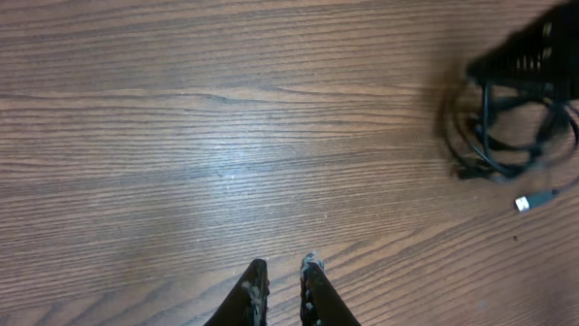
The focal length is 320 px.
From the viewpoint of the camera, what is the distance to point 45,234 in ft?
0.777

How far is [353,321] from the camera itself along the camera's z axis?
0.199ft

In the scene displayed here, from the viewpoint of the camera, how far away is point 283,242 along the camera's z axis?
0.959 feet

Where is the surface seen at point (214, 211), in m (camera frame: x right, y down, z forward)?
(-0.066, 0.043, 0.278)

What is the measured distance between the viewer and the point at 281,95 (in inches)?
12.37

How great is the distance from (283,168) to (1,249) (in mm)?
226

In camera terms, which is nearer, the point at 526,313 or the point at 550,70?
the point at 550,70

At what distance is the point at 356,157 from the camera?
0.329 m

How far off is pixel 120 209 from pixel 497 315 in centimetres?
41.0

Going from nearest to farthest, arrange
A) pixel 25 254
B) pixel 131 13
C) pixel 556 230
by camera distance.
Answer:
pixel 25 254 < pixel 131 13 < pixel 556 230

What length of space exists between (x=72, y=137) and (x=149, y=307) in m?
0.151

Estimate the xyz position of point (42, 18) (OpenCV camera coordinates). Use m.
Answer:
(-0.205, -0.119, 0.259)

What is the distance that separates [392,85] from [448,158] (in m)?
0.108

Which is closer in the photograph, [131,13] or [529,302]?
[131,13]

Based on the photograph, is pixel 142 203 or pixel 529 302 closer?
pixel 142 203

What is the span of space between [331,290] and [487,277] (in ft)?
1.223

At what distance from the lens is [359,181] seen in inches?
12.85

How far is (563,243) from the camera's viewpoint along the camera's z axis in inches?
15.94

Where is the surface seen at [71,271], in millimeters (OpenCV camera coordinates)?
(-167, 83, 238)

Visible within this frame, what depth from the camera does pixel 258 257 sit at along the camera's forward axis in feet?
0.929

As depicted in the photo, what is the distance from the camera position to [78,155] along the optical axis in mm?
252

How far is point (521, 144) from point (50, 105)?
520mm

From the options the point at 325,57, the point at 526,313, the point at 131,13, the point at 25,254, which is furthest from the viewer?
the point at 526,313
